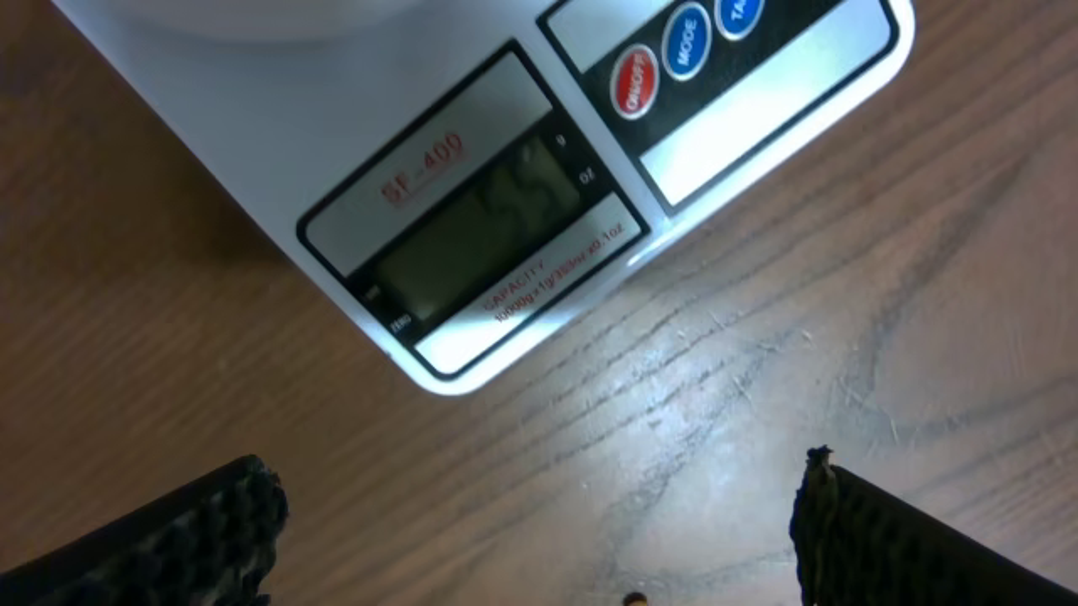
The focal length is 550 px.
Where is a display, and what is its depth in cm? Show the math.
Location: (514, 207)
Edges: (396, 296), (562, 169)
Apparent size = sqrt((562 - 396)^2 + (296 - 169)^2) = 209 px
Actual size ≈ 5.2 cm
Distance = focal length * actual size / apparent size = 550 * 5.2 / 209 = 13.7 cm
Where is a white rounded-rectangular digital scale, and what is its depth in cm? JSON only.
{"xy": [477, 152], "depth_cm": 12.8}
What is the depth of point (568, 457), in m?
0.17
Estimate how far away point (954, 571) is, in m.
0.06
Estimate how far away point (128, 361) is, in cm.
16.0
